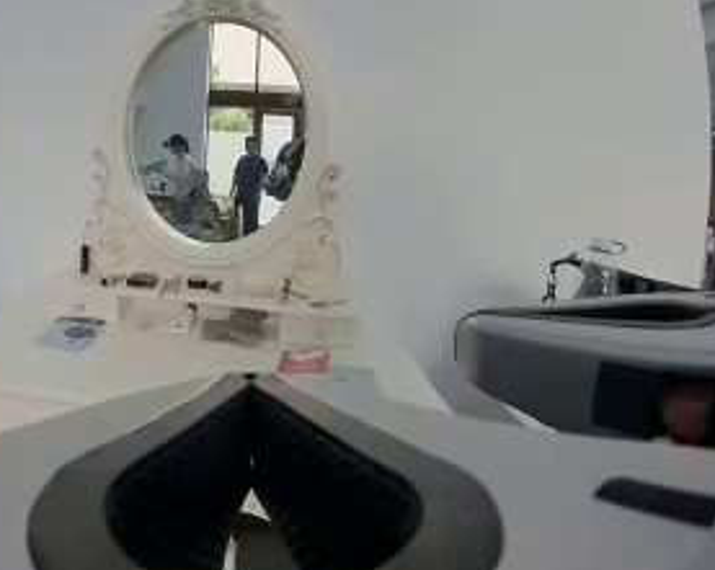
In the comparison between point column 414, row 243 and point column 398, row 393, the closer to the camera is point column 398, row 393.
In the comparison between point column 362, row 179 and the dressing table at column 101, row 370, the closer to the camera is the dressing table at column 101, row 370.
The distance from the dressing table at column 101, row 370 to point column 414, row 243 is seventy-six centimetres.
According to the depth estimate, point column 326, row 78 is eighty-four centimetres from the camera.
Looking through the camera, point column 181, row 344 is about seventy-eight centimetres away.
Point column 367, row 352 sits eighty-nine centimetres from the camera.
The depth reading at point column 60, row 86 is sixty-nine centimetres.
